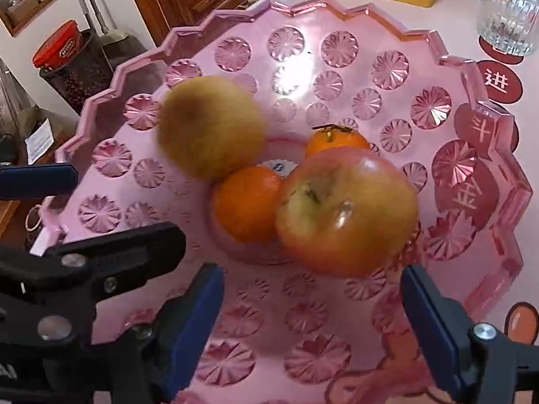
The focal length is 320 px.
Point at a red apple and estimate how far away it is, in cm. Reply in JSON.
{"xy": [346, 212], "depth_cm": 12.9}
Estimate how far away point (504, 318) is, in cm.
15.5
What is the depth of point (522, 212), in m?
0.118
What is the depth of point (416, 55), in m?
0.192
